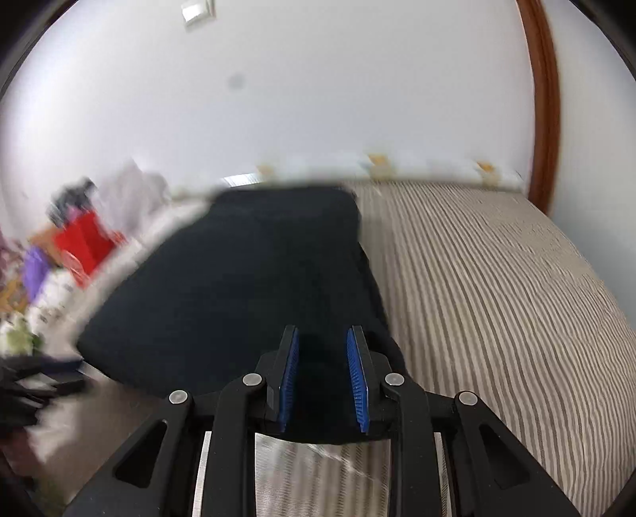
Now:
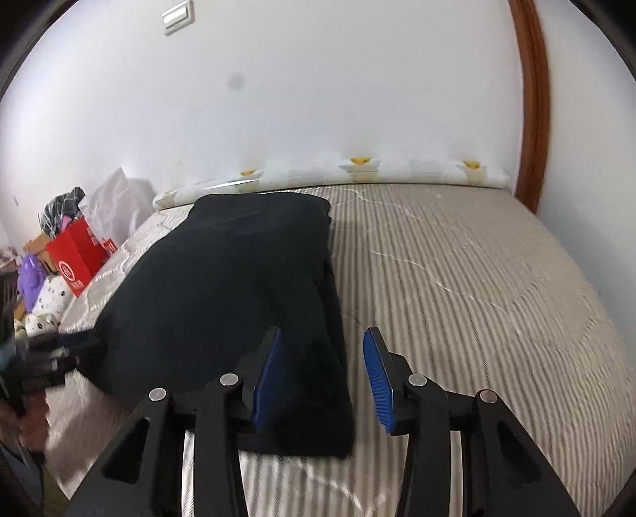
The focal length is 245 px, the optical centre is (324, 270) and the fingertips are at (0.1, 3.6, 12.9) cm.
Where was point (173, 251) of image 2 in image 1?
[188, 243]
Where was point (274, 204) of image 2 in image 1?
[296, 199]
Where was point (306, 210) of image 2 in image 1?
[331, 206]
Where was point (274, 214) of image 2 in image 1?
[297, 209]
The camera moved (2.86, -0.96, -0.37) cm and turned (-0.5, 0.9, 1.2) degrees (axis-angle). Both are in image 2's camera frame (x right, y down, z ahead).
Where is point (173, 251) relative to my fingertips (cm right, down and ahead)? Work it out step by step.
In image 1: (188, 243)
Lens distortion: too large to triangulate
Depth ≈ 24.2 cm
Right of the camera ≈ -17.4 cm
Down from the camera ≈ -2.2 cm
Offset = (right, down, depth) - fingertips = (-17.4, -2.2, 24.2) - (0.1, 3.6, 12.9) = (-17.5, -5.8, 11.3) cm
Would closing now pinch that exact spot? no
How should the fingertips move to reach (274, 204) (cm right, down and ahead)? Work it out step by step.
In image 1: (296, 199)
Lens distortion: too large to triangulate
Depth ≈ 30.1 cm
Right of the camera ≈ -6.4 cm
Down from the camera ≈ -8.5 cm
Offset = (right, down, depth) - fingertips = (-6.4, -8.5, 30.1) - (0.1, 3.6, 12.9) = (-6.5, -12.1, 17.2) cm
Would closing now pinch that exact spot? no
